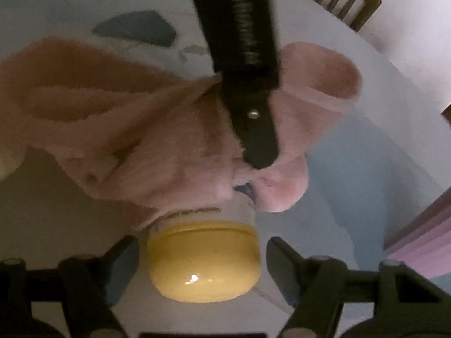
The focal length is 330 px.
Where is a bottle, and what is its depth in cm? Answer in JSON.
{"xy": [202, 252], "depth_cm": 12.0}
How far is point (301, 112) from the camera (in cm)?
15.5
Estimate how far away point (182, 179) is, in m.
0.14
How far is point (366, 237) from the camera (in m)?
0.27
